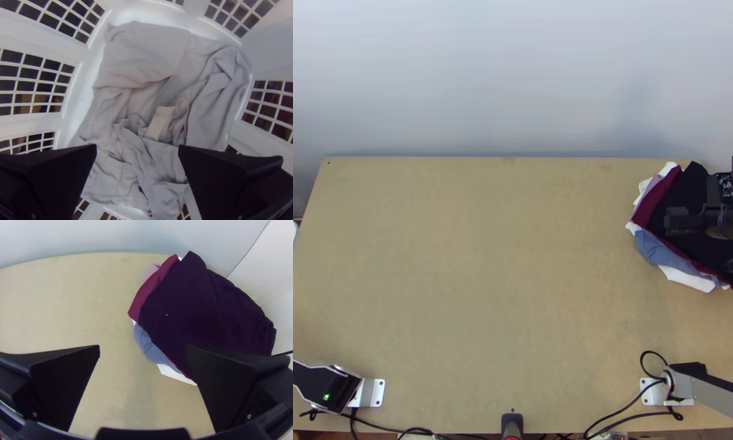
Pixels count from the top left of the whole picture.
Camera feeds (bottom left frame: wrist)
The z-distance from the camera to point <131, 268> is 44.0 cm.
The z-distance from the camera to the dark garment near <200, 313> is 22.7 cm.
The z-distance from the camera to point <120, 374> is 35.7 cm.
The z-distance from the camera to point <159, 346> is 25.8 cm.
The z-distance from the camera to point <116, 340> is 37.9 cm.
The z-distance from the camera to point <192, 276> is 23.5 cm.
